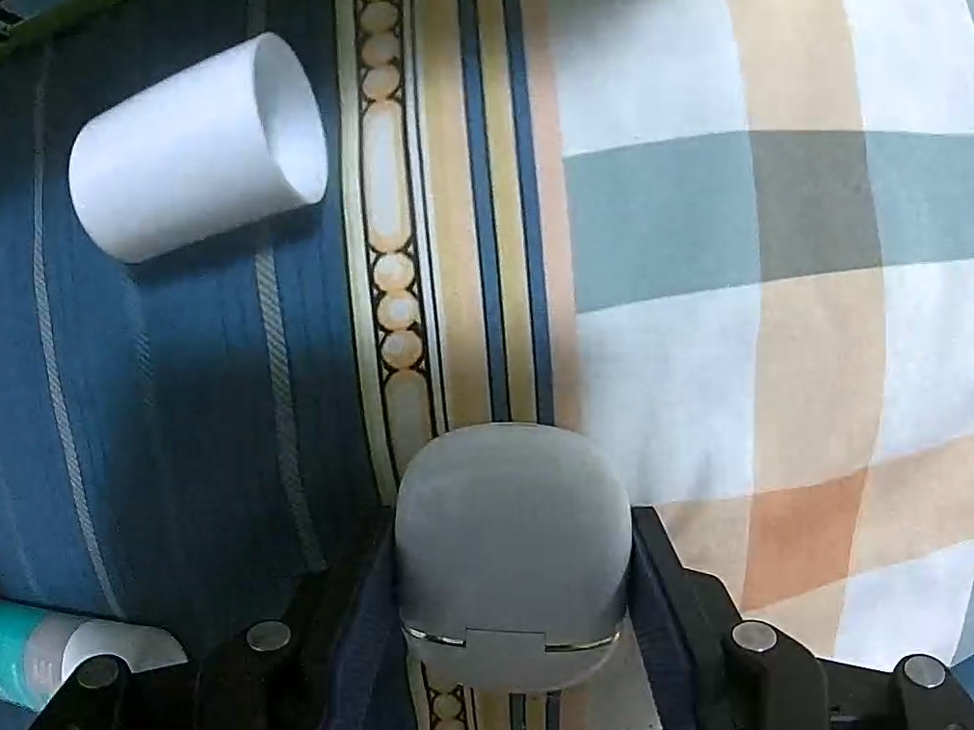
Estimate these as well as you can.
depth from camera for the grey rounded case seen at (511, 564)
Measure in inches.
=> 4.0 inches
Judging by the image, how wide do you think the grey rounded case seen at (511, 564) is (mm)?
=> 42 millimeters
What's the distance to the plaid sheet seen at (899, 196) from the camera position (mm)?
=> 105 millimeters
